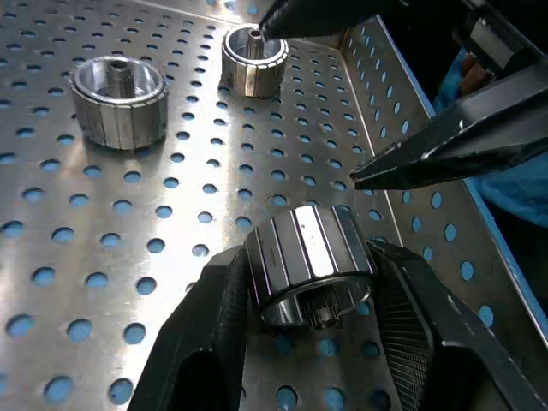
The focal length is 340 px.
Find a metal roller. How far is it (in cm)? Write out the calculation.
Location: (118, 92)
Edges: (118, 56), (118, 148)
Size in pixels = 148 - 56 = 92 px
Actual size: about 3.8 cm
Distance from the camera = focal length * actual size / size in pixels = 340 * 3.8 / 92 = 14.0 cm
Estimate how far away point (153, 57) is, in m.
0.194
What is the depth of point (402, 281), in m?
0.078
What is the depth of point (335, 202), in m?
0.159
